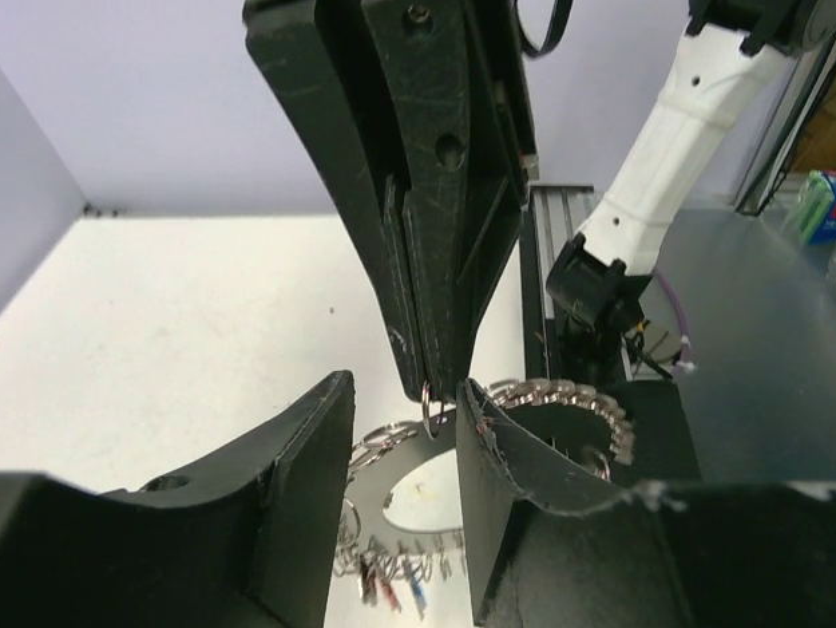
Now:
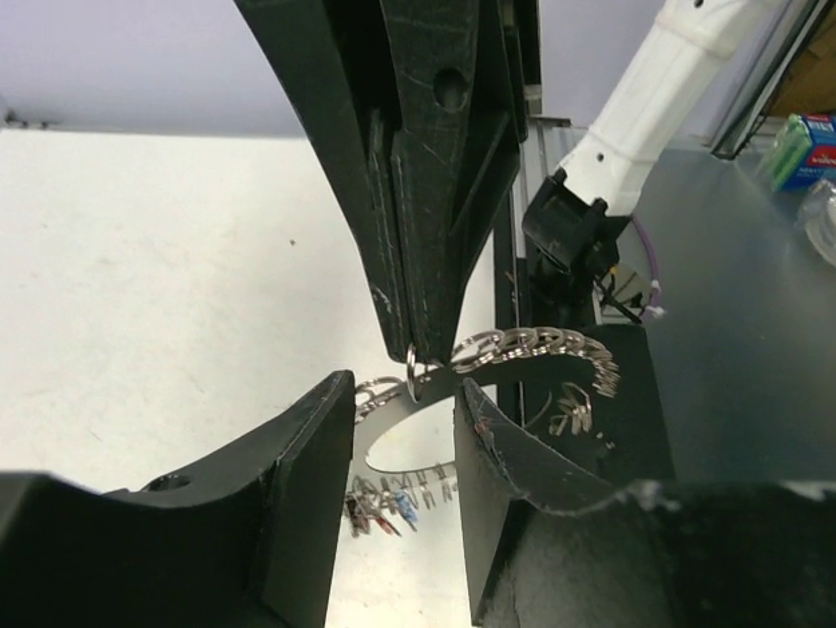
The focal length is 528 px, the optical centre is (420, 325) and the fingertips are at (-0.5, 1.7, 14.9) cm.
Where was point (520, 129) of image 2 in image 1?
[520, 191]
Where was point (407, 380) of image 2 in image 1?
[423, 419]
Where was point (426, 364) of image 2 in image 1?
[441, 403]
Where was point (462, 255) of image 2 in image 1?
[472, 299]
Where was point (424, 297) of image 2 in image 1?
[436, 336]
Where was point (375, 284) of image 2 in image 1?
[391, 326]
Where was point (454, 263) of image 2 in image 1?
[464, 306]
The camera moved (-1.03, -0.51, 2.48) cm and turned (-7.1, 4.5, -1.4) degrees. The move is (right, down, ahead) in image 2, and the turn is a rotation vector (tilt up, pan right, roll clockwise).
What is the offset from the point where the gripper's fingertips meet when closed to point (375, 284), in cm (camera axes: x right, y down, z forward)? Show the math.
In image 1: (391, 326)
Lens distortion: small
Corrected for the turn = (391, 326) rotated by (7.1, -4.5, 1.4) degrees = (350, 259)
Disparity in x = 350 − 375 = -25 px
Pixels from centre = 350 − 420 = -70 px
Depth = (focal length × move right − pixels from centre × move ahead) / disparity = (528 × (-1.03) − (-70) × 2.48) / (-25) = (-543.84 − (-173.6)) / (-25) = -370.24 / (-25) = 14.8 cm
Right of the camera = (x − centre x) × depth / focal length = (375 − 420) × 14.8 / 528 = -1.3 cm
Down from the camera = (y − centre y) × depth / focal length = (284 − 325) × 14.8 / 528 = -1.1 cm
Offset = (right, down, depth) − fingertips = (-1.3, -1.1, 14.8) − (-0.5, 1.7, 14.9) = (-0.8, -2.8, -0.1) cm
Between the fingers? no
